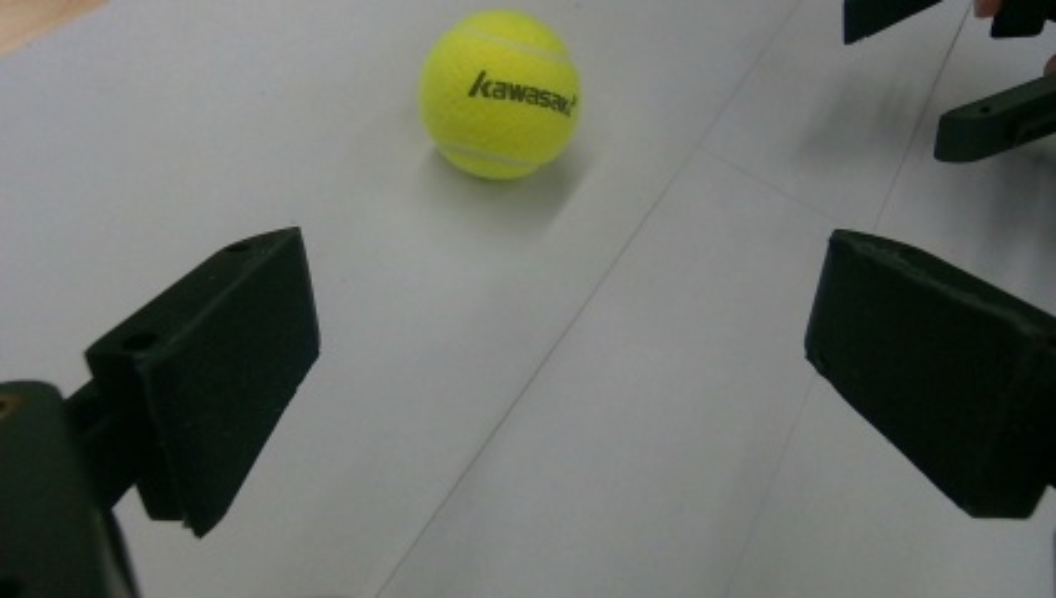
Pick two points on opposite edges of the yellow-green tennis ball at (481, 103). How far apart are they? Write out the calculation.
Physical size: about 6.1 cm
Opposite edges: (428, 130), (568, 60)
Size in the image = sqrt((568 - 428)^2 + (130 - 60)^2) = 157 px
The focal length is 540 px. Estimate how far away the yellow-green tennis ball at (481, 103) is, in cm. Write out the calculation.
Depth = focal length * physical size / size in the image = 540 * 6.1 / 157 = 21.0 cm
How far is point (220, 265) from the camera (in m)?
0.080
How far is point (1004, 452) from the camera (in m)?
0.064
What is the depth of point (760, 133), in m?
0.285
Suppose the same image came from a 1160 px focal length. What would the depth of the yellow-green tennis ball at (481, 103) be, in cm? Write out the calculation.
Depth = focal length * physical size / size in the image = 1160 * 6.1 / 157 = 45.1 cm
